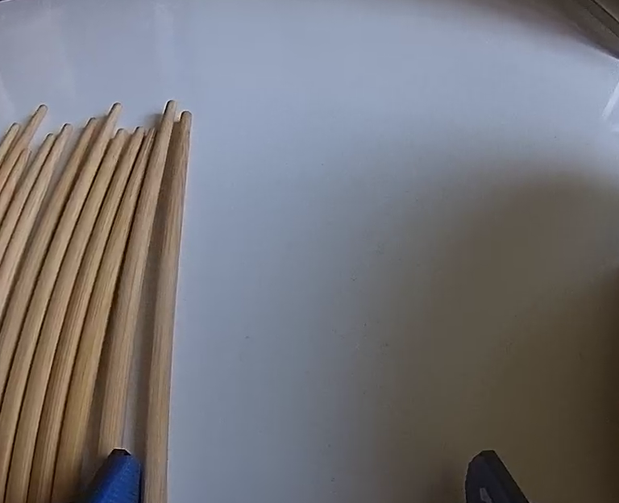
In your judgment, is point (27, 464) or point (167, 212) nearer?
point (27, 464)

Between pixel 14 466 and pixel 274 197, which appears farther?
pixel 274 197

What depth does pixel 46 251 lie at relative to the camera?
15.2cm

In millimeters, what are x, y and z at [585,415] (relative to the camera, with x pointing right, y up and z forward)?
(85, -46, 128)

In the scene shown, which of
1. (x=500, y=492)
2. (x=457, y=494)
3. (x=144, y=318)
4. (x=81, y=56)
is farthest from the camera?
(x=81, y=56)

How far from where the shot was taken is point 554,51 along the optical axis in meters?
0.272

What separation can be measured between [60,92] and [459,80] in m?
0.193

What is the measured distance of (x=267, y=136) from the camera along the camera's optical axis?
0.629 feet

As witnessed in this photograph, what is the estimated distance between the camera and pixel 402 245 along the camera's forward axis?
0.162 meters

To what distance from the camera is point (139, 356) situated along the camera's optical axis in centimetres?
13.2

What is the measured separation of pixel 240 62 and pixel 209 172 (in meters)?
0.079

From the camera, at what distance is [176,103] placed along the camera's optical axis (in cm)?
19.7

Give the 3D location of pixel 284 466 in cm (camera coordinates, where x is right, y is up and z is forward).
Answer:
(-0.6, -5.3, 11.6)

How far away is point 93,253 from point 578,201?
0.185 m

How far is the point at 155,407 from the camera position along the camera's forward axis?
121 mm

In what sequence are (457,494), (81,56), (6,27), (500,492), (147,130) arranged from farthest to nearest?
(6,27)
(81,56)
(147,130)
(457,494)
(500,492)

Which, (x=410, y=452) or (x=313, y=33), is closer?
(x=410, y=452)

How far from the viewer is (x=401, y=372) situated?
5.28 inches

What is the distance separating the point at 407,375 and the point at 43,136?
177 mm

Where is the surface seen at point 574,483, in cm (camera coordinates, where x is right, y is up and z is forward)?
(7.6, -6.2, 11.6)

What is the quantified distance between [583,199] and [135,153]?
0.180 m

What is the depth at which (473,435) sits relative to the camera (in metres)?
0.124

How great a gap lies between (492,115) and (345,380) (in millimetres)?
150
